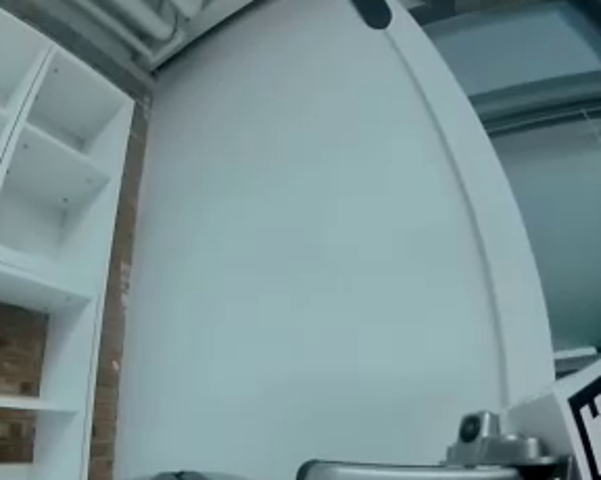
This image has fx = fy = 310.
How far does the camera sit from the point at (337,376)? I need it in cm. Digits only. 69.7
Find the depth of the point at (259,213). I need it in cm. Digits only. 96.3
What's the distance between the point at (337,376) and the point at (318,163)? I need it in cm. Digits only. 58.4
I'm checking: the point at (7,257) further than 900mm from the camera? no
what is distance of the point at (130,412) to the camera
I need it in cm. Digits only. 78.7
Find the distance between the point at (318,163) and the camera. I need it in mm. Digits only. 971
